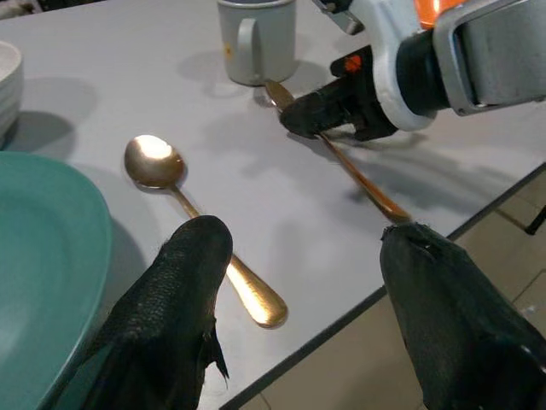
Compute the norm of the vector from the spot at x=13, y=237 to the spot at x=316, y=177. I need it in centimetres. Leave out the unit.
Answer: 20.7
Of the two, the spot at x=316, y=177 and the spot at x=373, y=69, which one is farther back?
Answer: spot at x=316, y=177
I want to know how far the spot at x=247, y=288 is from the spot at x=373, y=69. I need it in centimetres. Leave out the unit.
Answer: 14.8
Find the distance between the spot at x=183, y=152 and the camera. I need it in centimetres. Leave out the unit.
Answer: 29.5
